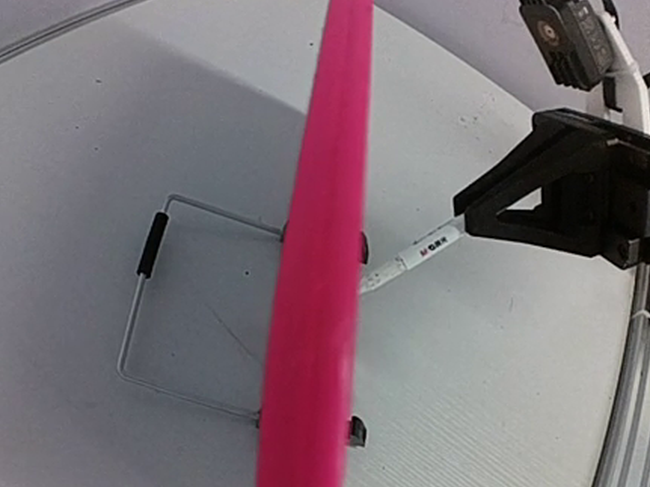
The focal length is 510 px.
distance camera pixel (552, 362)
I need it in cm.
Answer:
around 44.1 centimetres
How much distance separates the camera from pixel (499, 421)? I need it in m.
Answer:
around 0.386 metres
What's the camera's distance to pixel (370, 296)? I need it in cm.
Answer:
around 41.9 centimetres
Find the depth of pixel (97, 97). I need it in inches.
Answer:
around 17.9 inches
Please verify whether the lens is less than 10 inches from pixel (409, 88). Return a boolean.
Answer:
false
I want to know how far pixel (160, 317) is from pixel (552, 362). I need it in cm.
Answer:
around 34.8 centimetres
